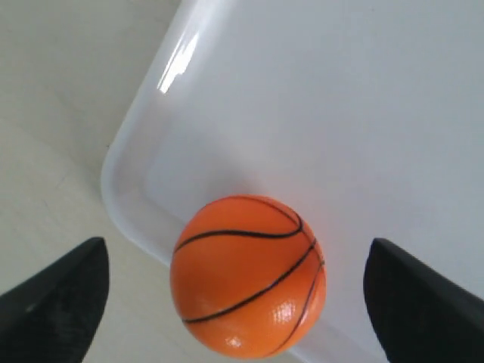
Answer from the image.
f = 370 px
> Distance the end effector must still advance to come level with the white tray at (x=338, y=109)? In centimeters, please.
5.6 cm
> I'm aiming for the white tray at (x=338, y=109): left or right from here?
Right
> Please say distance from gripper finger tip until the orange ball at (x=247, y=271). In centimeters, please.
0.6 cm
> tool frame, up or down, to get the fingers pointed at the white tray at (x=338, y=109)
Up
